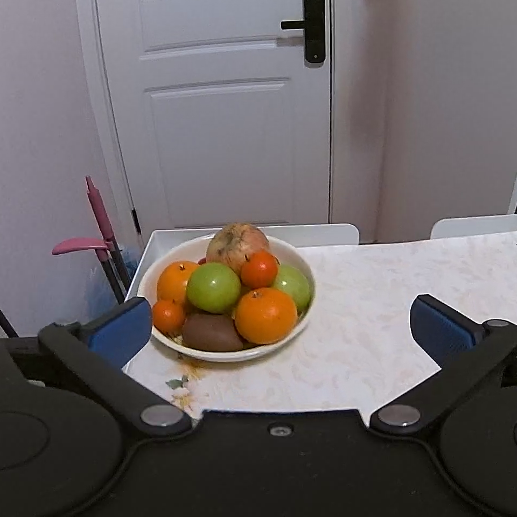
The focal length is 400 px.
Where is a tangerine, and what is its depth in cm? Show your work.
Location: (258, 269)
Edges: (248, 288), (271, 254)
Size in pixels = √((271 - 248)² + (288 - 254)²) = 41 px
Physical size ≈ 4.0 cm
Distance = focal length · physical size / size in pixels = 400 · 4.0 / 41 = 39.0 cm
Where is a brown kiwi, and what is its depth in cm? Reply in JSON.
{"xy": [211, 332], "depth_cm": 36.2}
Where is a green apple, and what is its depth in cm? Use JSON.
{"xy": [214, 292], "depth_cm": 36.8}
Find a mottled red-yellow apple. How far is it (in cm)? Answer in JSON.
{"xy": [238, 242], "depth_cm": 41.1}
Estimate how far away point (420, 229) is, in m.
1.07
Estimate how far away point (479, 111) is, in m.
0.68
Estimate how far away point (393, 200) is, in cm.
131.0
